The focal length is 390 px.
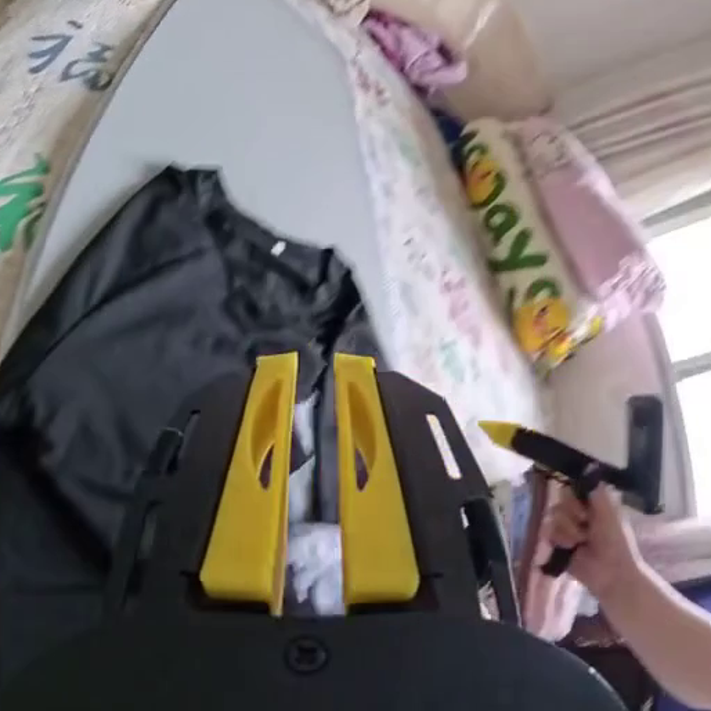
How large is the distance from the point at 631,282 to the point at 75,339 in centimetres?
147.8

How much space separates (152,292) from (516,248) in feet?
4.160

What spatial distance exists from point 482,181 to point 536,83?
1.129 metres

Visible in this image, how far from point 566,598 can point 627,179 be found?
182.3 cm

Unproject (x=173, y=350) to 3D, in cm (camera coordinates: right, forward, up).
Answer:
(-14.4, 28.6, 0.3)

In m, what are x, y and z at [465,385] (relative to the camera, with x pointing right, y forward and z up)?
(0.231, 0.798, -0.062)

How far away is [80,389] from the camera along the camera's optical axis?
0.716 ft

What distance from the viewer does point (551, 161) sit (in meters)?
1.243

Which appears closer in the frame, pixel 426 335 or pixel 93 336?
pixel 93 336

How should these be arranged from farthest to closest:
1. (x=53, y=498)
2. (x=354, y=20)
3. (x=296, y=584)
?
(x=354, y=20)
(x=296, y=584)
(x=53, y=498)

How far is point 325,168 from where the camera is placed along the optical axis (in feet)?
1.933

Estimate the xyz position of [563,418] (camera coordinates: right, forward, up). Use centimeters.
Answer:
(96.1, 164.6, -28.9)

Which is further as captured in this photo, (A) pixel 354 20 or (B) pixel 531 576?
(A) pixel 354 20

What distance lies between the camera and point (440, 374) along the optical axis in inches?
27.93

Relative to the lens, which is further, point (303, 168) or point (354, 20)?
point (354, 20)

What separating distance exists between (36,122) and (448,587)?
44.0 cm

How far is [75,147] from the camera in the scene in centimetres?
26.8

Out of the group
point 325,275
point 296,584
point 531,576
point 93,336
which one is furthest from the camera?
point 531,576

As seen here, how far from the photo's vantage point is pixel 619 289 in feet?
3.788

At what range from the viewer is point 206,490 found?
74 mm

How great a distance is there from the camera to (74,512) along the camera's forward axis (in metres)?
0.193

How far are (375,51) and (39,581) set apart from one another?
1.692 metres

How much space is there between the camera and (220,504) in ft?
0.237
